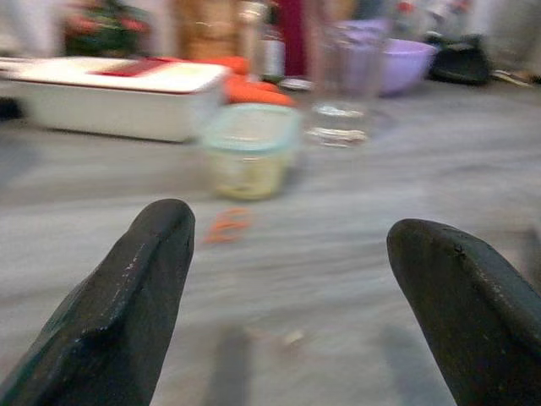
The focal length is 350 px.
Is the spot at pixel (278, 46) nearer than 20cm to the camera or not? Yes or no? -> no
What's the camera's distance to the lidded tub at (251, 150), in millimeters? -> ~222mm
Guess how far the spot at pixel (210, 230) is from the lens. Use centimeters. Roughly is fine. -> ~22cm
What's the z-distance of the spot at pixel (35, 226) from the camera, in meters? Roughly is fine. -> ~0.22m
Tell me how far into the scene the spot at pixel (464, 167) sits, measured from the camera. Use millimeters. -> ~297mm
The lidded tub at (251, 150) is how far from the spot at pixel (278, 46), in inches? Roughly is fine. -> ~14in
